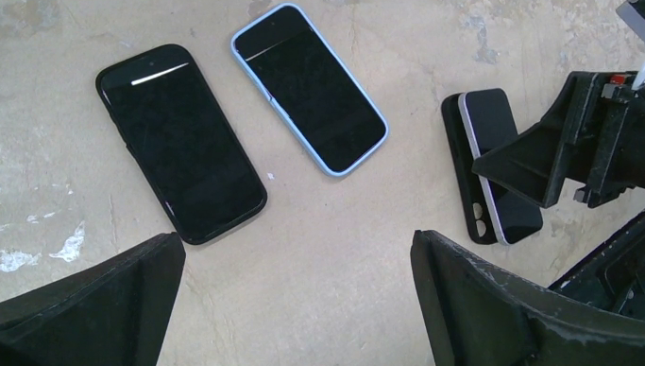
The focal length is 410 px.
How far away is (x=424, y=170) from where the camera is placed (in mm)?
391

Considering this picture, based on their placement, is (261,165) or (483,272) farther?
(261,165)

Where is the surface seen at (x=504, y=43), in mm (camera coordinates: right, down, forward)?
(200, -153, 441)

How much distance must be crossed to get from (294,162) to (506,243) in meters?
0.215

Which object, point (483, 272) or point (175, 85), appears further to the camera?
point (175, 85)

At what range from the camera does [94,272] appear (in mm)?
101

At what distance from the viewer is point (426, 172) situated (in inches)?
15.41

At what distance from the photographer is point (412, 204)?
38.3 cm

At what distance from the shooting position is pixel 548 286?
427 millimetres

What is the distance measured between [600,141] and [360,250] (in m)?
0.201

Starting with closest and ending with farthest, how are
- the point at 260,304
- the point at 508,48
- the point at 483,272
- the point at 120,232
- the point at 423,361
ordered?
the point at 483,272 → the point at 120,232 → the point at 260,304 → the point at 423,361 → the point at 508,48

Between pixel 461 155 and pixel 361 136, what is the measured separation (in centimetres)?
10.6

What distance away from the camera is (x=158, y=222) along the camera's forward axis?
1.017ft

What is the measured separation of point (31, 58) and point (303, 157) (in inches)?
8.64

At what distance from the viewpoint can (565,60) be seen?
0.469m

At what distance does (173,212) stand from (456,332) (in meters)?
0.246

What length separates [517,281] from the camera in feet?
0.315

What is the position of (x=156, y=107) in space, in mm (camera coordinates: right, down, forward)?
(-127, -58, 307)

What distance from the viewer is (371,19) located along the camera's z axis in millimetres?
390

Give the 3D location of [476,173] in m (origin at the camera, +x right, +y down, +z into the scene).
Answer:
(0.138, -0.009, 0.365)

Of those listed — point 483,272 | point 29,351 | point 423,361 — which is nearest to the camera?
point 29,351

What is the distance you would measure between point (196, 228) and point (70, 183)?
9.7cm

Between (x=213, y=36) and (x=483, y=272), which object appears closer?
(x=483, y=272)
